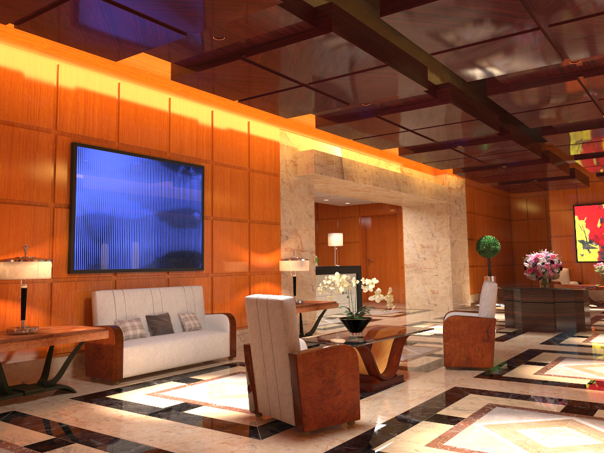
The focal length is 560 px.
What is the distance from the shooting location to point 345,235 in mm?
17914

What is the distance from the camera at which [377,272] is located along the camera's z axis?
17.6 m

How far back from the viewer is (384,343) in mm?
5905

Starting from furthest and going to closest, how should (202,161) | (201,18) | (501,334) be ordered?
(501,334) > (202,161) > (201,18)

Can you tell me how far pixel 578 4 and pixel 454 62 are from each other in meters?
1.48

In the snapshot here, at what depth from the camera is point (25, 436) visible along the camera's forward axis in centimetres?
409

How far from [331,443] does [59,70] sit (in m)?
4.90

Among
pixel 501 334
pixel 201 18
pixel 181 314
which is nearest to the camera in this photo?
pixel 201 18

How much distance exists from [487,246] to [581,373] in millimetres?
10339

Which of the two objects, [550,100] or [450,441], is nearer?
[450,441]

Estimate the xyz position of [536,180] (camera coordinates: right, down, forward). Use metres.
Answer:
(6.24, -1.23, 14.97)

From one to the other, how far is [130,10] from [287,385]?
10.6 ft

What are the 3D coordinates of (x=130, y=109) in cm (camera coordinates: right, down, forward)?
(-212, -145, 695)

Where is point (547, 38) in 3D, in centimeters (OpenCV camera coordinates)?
(233, -179, 528)

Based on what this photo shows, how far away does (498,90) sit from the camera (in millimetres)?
7032

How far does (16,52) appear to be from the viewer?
5808mm

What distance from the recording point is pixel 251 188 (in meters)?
8.73

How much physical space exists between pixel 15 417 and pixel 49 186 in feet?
8.08

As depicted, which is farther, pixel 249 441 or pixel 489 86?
pixel 489 86

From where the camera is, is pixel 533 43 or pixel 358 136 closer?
pixel 533 43

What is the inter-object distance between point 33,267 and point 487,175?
1112 centimetres

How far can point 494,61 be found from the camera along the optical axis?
5.86 metres

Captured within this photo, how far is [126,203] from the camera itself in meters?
6.78
